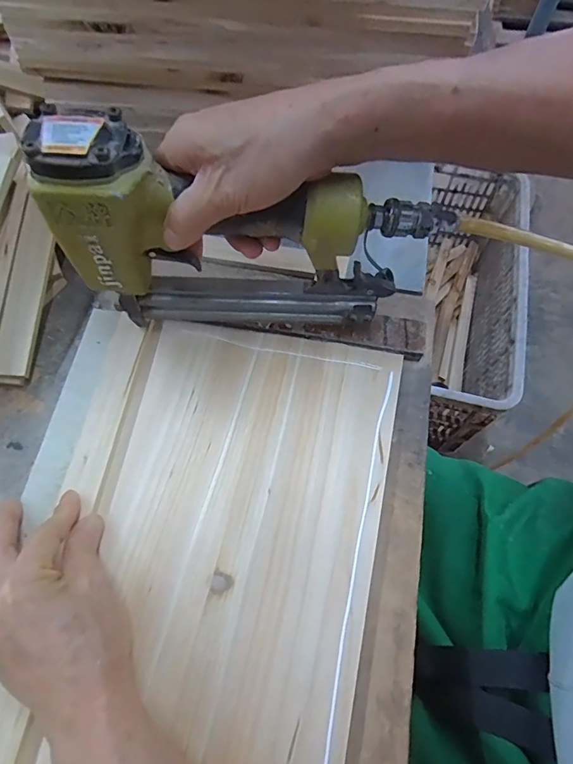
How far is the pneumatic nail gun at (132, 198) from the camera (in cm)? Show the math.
Edges: (32, 118), (453, 231)
Real span ~ 30.2 cm
Apparent span = sqrt((453 - 32)**2 + (231 - 118)**2) = 436 px
Focal length ~ 450 px
Depth = focal length * real span / apparent span = 450 * 30.2 / 436 = 31.2 cm
